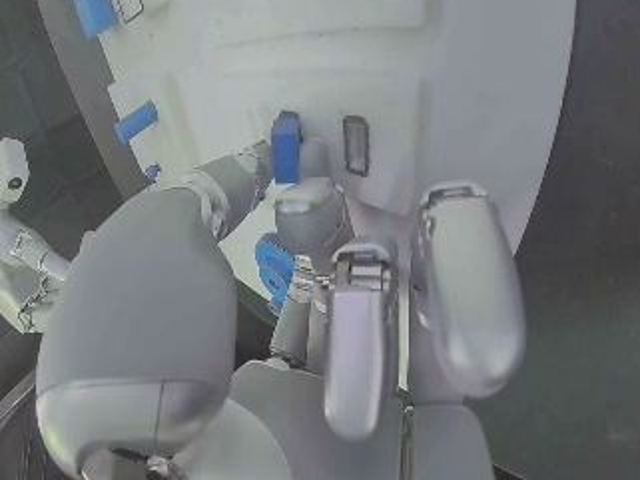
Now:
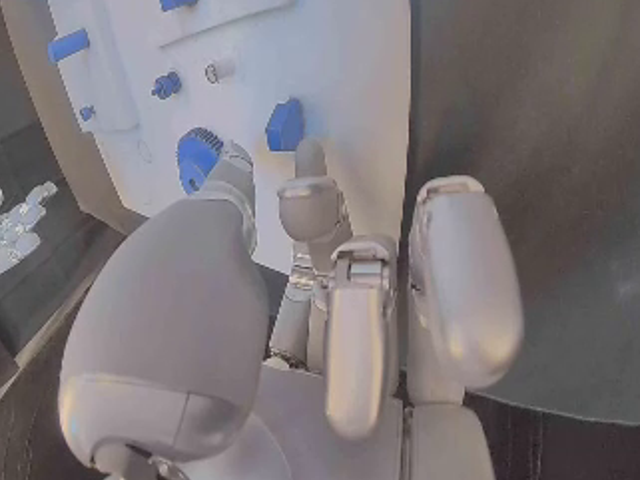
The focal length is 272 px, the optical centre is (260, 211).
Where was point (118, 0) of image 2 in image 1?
[195, 91]
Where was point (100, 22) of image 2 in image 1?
[170, 99]
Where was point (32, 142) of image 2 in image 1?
[76, 134]
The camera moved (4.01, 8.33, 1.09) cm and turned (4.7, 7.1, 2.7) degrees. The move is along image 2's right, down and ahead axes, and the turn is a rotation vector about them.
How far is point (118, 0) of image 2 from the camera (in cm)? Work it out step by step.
Same point in image 1: (195, 91)
Lens distortion: too large to triangulate
Depth by eye ≈ 17.8 cm
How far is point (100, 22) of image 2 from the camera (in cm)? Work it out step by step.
Same point in image 1: (170, 99)
Lens distortion: too large to triangulate
Depth by eye ≈ 19.4 cm
